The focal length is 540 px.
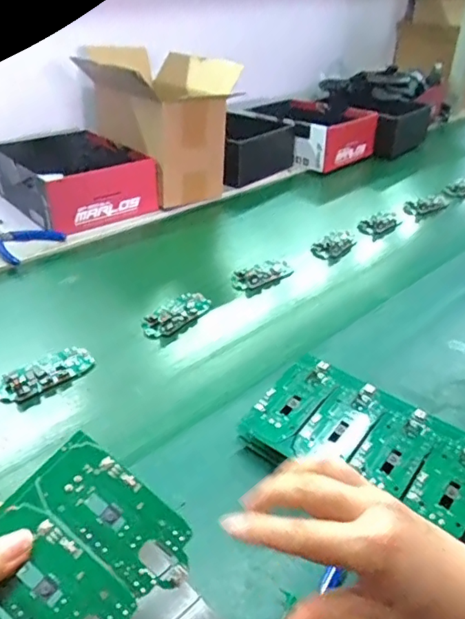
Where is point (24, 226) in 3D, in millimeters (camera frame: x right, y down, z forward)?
(-327, -131, 845)

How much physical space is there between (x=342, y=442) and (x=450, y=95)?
47.17 inches

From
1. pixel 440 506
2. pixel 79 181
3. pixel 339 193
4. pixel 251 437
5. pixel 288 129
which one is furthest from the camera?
pixel 339 193

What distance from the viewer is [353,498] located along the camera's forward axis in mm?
290

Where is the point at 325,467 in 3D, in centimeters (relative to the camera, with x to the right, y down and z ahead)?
(5.3, 9.1, 30.6)

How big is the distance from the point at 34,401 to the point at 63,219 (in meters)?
0.354

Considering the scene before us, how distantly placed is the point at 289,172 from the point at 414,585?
35.11 inches

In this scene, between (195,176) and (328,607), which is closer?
(328,607)

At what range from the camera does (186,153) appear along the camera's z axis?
86.4 centimetres

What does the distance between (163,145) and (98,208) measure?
0.470 feet

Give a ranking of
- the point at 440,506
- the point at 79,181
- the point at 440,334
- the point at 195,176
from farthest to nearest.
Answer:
the point at 195,176 > the point at 79,181 > the point at 440,334 > the point at 440,506

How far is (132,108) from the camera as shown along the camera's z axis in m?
0.844

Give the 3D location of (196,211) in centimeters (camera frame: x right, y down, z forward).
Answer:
(-6.3, -17.1, 94.1)

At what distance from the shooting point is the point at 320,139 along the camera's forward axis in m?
1.042

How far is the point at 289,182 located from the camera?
1.068 m

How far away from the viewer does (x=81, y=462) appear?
1.065 ft

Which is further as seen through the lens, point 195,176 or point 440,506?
point 195,176

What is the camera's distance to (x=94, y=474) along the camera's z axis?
12.69 inches

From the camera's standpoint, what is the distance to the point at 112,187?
0.834 m

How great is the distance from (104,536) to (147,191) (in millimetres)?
655

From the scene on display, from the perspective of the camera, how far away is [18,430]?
0.496 metres

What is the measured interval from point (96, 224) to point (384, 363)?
19.47 inches

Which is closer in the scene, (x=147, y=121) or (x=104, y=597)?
(x=104, y=597)
